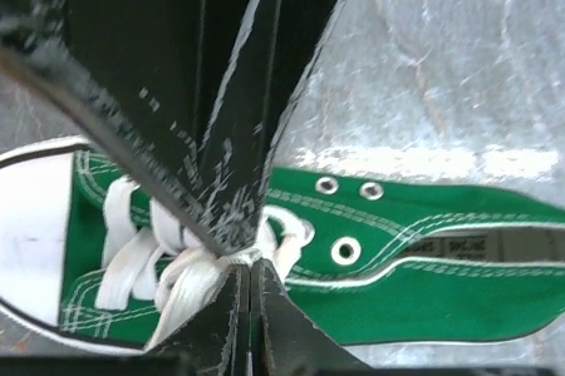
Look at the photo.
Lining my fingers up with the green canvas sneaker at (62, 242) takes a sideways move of 73 mm to the left.
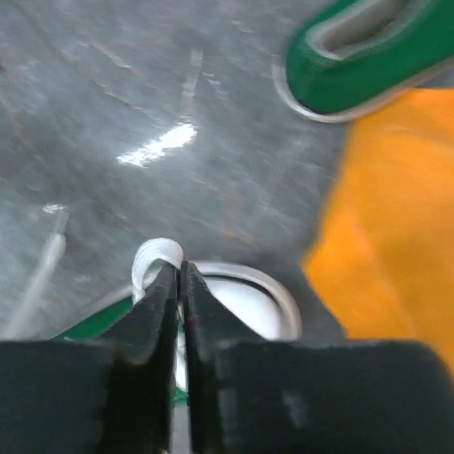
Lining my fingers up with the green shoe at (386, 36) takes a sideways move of 116 mm to the right.
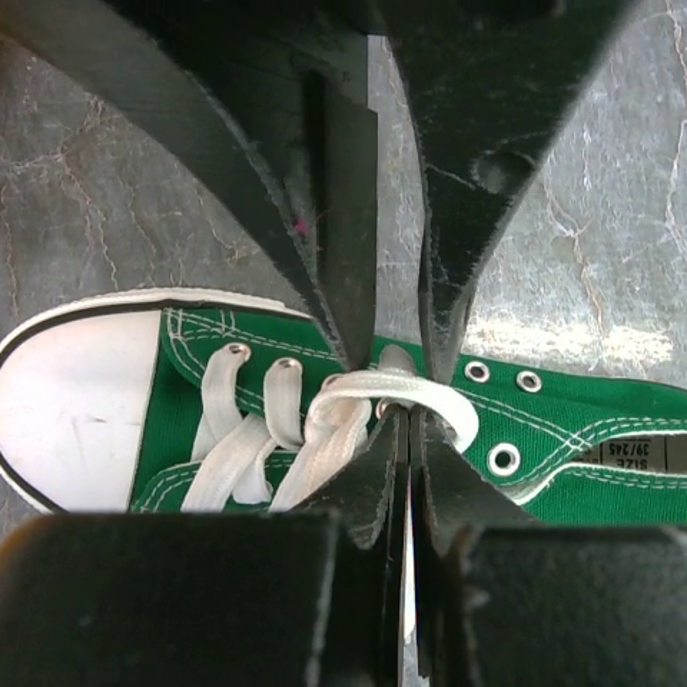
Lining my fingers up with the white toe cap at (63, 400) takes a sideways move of 104 mm to the left.
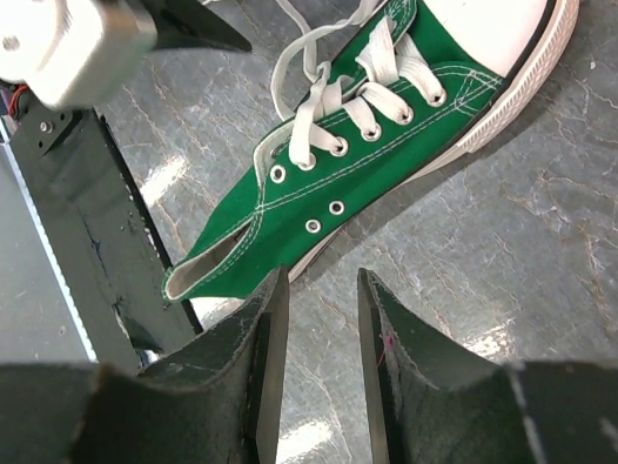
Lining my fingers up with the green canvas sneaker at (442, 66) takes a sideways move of 54 mm to the right.
